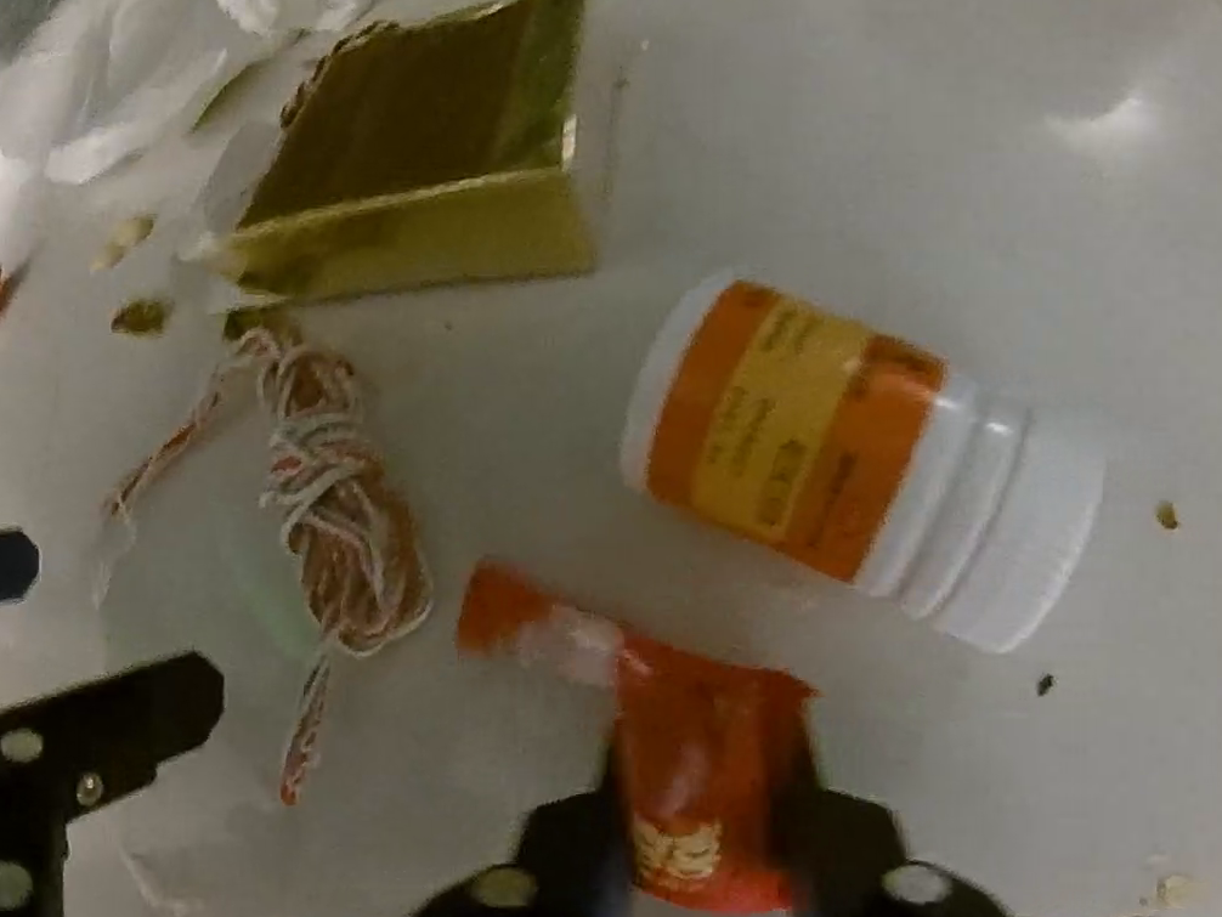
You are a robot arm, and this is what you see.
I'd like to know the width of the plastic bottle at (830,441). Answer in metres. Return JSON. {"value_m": 0.036}
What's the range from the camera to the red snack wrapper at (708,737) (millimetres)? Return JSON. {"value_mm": 99}
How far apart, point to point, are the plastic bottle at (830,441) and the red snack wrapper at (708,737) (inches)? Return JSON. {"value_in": 1.7}
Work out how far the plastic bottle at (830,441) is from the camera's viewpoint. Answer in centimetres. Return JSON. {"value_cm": 10.1}
